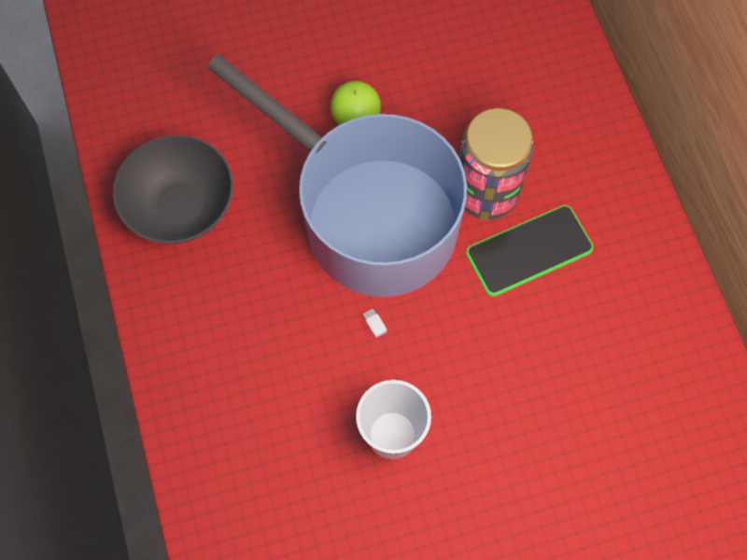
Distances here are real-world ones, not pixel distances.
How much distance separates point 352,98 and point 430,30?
0.628ft

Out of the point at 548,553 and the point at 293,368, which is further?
the point at 293,368

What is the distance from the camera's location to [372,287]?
4.242ft

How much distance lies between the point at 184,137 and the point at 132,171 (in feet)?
0.26

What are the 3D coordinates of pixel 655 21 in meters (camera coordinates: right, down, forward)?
(0.391, -0.360, 1.454)

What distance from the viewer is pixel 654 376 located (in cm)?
128.4

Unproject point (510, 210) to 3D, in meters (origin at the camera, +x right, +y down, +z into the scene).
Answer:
(0.177, -0.090, 1.351)

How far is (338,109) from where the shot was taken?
1.36 m

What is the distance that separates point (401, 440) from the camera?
1252 mm

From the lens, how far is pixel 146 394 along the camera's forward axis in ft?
4.19

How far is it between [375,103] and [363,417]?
42.4 centimetres

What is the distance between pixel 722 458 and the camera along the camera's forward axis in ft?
4.09

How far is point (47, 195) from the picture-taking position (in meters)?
2.28

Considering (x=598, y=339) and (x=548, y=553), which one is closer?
(x=548, y=553)

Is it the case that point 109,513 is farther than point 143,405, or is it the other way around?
point 109,513

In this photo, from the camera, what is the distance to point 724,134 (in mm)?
1347

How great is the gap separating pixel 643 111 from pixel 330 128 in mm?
498
